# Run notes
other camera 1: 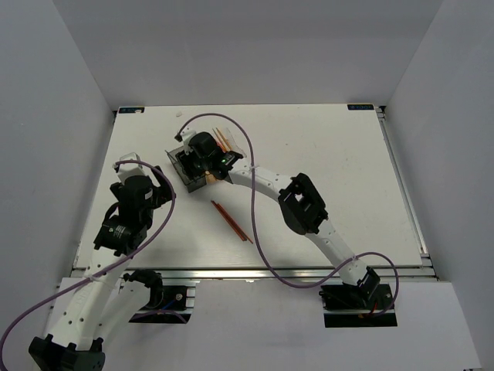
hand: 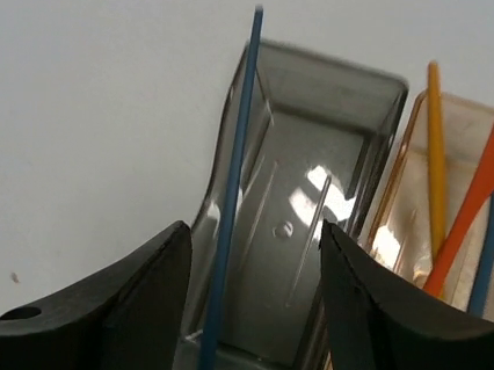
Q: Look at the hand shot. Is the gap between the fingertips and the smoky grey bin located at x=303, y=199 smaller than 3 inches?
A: no
